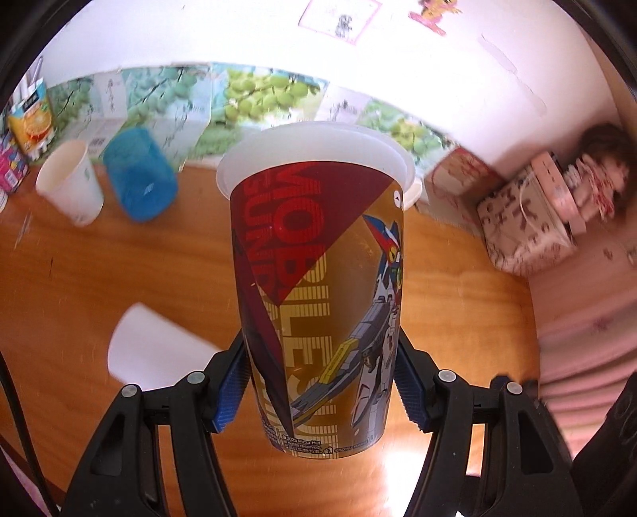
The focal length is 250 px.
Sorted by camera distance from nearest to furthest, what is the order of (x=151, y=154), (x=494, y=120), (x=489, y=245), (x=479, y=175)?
(x=151, y=154), (x=494, y=120), (x=479, y=175), (x=489, y=245)

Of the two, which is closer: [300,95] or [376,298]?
[376,298]

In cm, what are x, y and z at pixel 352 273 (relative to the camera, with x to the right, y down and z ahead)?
(1.0, 0.2, 7.1)

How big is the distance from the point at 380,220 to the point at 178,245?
0.721ft

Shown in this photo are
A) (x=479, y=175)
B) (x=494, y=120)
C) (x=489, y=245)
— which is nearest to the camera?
(x=494, y=120)

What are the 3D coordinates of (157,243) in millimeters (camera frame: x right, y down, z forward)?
(-168, -24, 215)

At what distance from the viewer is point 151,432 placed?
5.5 cm

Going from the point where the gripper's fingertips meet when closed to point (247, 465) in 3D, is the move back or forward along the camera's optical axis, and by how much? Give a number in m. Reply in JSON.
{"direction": "forward", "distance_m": 0.033}

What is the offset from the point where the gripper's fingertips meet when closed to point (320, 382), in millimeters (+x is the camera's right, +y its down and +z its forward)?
(1, 2, -60)

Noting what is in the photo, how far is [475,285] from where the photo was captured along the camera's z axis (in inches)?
13.67

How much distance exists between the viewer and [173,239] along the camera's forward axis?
0.222 meters

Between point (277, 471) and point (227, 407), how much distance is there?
177 mm

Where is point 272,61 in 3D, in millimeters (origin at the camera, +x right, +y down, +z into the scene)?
(-57, -251, 218)

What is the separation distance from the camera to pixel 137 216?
19.6 centimetres

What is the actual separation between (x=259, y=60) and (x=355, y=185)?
0.284 metres

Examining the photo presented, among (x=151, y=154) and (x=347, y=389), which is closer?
(x=347, y=389)

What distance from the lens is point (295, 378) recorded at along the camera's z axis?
0.071 meters

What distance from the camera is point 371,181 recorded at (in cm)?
7.3

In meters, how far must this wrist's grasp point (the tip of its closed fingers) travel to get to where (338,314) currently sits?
0.064

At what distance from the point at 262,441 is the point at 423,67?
0.449 meters

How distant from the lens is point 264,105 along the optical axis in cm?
28.1

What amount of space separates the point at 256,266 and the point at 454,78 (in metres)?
0.343

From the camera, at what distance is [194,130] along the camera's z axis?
0.918 feet

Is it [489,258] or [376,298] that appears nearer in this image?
[376,298]

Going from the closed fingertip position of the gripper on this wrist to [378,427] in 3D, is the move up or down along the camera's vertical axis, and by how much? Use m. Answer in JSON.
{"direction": "down", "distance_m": 0.029}

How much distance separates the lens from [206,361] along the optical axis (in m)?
0.153

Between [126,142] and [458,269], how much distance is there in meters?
0.479
